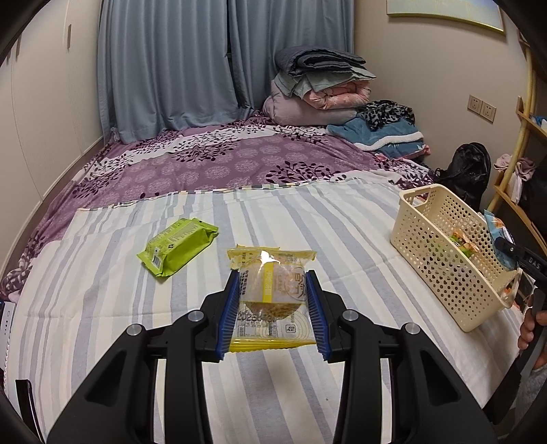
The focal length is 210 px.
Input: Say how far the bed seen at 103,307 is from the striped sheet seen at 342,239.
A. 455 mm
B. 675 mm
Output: A.
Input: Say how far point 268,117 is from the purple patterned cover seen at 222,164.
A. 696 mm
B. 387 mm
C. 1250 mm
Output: A.
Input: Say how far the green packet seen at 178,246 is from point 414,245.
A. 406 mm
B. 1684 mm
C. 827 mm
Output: A.
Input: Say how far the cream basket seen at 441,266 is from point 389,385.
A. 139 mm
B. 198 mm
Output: B.
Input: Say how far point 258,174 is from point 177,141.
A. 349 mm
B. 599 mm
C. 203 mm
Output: B.
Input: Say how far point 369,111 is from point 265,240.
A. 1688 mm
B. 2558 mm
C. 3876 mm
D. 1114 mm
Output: D.
